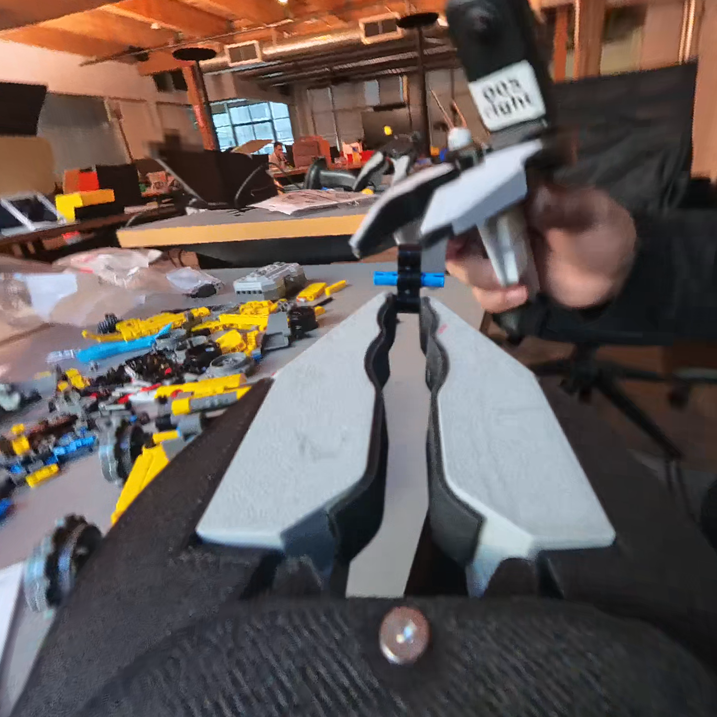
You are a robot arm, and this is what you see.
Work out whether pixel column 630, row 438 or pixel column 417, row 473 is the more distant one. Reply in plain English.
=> Given pixel column 630, row 438 and pixel column 417, row 473, the farther one from the lens is pixel column 630, row 438.
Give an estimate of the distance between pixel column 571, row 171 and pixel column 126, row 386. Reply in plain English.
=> The distance of pixel column 571, row 171 from pixel column 126, row 386 is about 1028 millimeters.
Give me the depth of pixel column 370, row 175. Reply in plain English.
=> Measured from the camera, pixel column 370, row 175 is 917 millimeters away.
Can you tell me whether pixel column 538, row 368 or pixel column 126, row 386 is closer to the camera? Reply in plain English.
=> Of pixel column 538, row 368 and pixel column 126, row 386, nearest the camera position is pixel column 126, row 386.
